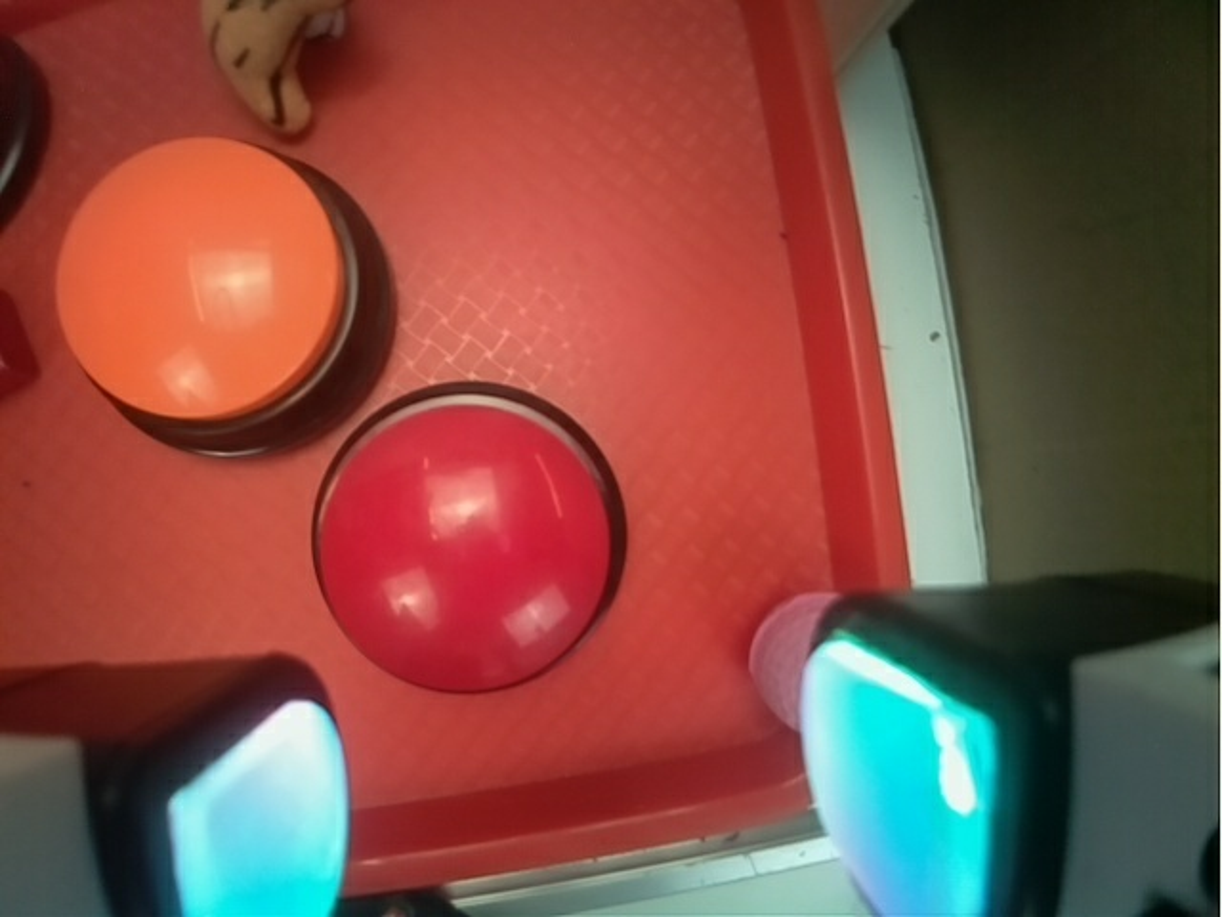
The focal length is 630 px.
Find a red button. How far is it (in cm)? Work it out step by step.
Location: (466, 541)
Endpoints: (358, 427), (576, 645)
Span in pixels = sqrt((576 - 358)^2 + (645 - 427)^2) = 308 px
Actual span ≈ 8.0 cm
Distance from the camera = focal length * actual span / span in pixels = 630 * 8.0 / 308 = 16.4 cm
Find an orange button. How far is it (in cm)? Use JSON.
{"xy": [199, 279], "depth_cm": 15.3}
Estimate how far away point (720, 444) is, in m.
0.198
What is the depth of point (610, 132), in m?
0.197
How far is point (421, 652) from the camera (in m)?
0.155
